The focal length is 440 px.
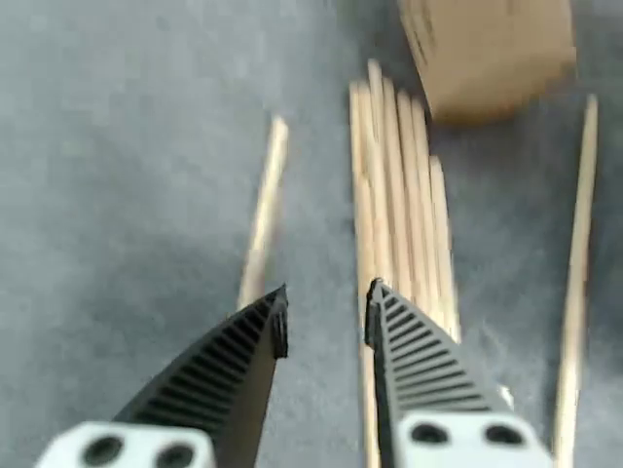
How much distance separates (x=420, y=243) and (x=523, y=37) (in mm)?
86

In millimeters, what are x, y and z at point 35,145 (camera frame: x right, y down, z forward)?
(-164, -52, 261)

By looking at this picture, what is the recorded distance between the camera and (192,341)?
0.708ft

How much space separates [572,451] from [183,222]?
19.7 centimetres

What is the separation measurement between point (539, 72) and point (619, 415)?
0.13m

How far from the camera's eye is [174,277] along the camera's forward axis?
0.22 metres

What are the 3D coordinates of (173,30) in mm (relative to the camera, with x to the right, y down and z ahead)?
(-77, -112, 245)

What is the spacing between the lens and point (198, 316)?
217 millimetres

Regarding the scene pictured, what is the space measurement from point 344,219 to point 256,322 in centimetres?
9.8

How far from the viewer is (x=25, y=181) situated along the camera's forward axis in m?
0.26

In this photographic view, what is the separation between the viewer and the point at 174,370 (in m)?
0.10

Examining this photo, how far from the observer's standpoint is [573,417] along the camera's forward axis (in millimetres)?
168

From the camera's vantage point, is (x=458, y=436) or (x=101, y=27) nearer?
(x=458, y=436)

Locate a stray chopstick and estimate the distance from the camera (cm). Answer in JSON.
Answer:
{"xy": [264, 205], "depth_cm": 21.5}

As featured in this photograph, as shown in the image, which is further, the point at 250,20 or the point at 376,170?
the point at 250,20

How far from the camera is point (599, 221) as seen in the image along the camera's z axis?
0.580 ft

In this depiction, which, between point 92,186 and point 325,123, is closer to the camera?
point 325,123

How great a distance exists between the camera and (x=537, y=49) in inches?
5.73
